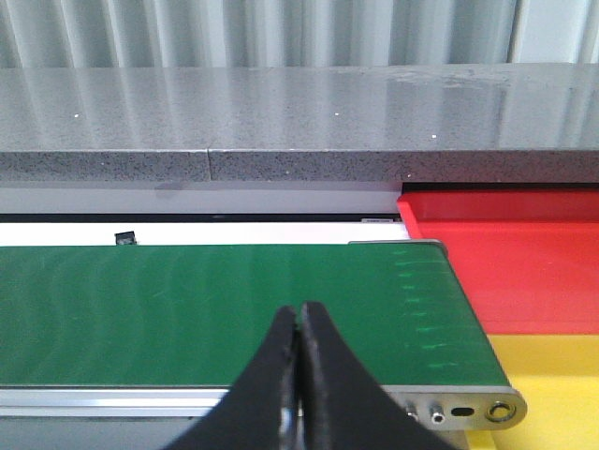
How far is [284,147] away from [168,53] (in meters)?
0.57

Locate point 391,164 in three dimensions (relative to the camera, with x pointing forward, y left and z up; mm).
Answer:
(512, -106, 55)

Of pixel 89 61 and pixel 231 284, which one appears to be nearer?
pixel 231 284

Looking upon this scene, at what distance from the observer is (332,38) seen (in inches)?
36.80

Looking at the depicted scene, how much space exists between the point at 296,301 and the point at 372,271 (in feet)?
0.22

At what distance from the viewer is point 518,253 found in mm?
482

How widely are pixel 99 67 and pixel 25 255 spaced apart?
74.5 cm

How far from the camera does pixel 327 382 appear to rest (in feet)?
0.26

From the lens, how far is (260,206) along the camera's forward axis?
571mm

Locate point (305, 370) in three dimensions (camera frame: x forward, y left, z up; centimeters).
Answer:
(9.1, -0.2, -3.1)

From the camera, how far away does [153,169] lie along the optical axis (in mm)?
530

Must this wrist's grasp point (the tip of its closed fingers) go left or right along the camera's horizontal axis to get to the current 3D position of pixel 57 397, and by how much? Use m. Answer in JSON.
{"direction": "left", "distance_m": 0.131}

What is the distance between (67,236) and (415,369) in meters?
0.45

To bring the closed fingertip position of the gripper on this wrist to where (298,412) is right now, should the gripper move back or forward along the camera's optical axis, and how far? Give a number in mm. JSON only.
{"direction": "back", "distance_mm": 29}

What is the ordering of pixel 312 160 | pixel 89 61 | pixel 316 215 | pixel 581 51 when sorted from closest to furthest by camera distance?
pixel 312 160 → pixel 316 215 → pixel 581 51 → pixel 89 61

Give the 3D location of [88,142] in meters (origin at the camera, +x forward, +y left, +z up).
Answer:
(0.548, 0.245, 0.085)

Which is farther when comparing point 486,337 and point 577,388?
point 577,388

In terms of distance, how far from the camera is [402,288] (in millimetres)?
322

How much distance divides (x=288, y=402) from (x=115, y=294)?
0.28 m

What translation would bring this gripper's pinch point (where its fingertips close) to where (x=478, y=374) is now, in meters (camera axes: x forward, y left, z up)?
(0.134, -0.095, -0.054)

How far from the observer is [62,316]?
30.5 cm

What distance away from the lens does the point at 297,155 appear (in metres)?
0.51

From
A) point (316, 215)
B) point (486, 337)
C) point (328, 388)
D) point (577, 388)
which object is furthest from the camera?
point (316, 215)

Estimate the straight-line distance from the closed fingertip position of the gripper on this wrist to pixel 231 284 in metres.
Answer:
0.22

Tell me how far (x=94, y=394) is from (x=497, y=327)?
270 millimetres

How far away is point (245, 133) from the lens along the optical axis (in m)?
0.57

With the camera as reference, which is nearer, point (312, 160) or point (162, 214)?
point (312, 160)
